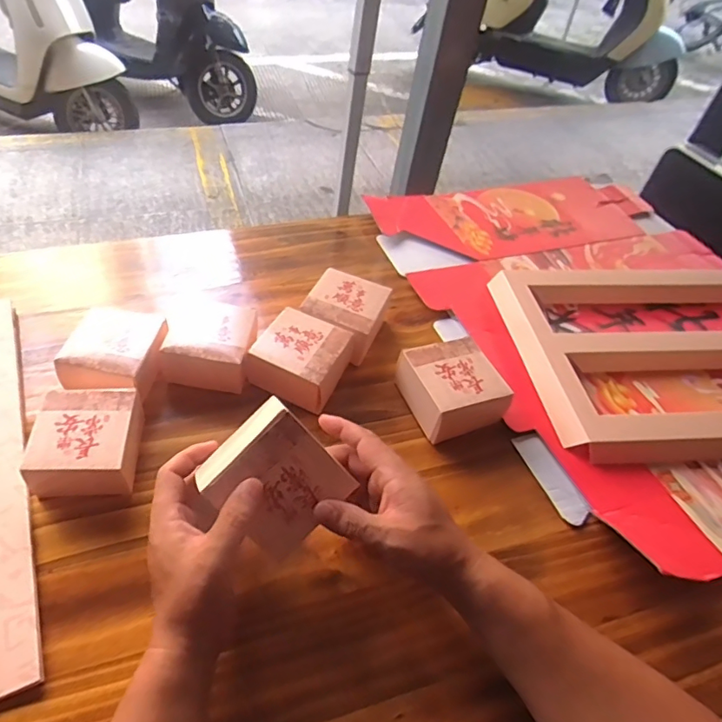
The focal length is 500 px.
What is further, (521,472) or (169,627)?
(521,472)

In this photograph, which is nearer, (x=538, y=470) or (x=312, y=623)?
(x=312, y=623)

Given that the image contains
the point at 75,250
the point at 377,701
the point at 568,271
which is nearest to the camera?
the point at 377,701

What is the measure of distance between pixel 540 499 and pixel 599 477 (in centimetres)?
6.5

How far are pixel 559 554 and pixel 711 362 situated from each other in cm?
35.3

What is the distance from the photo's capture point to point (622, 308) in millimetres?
741

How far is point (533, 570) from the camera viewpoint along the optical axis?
474 millimetres

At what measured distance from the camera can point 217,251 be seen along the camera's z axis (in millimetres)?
709

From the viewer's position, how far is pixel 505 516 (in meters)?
0.503

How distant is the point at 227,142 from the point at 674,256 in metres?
2.361

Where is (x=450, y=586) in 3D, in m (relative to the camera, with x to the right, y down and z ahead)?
(0.062, 0.162, 0.374)

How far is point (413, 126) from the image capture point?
118.0cm

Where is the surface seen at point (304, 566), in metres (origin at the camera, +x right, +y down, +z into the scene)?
(-0.052, 0.180, 0.441)

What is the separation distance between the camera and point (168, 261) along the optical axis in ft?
2.267

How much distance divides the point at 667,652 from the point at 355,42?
4.096ft

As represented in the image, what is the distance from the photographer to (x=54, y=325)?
1.892ft

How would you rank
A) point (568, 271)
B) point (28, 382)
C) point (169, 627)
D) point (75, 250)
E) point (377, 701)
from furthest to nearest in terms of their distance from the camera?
point (568, 271)
point (75, 250)
point (28, 382)
point (377, 701)
point (169, 627)

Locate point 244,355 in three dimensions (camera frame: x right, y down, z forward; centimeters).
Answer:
(-12.5, -0.6, 52.1)

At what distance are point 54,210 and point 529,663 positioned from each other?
2.340 meters

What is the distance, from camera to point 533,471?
0.544 metres

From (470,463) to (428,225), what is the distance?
0.409m

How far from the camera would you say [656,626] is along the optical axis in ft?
1.502

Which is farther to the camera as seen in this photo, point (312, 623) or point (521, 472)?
point (521, 472)
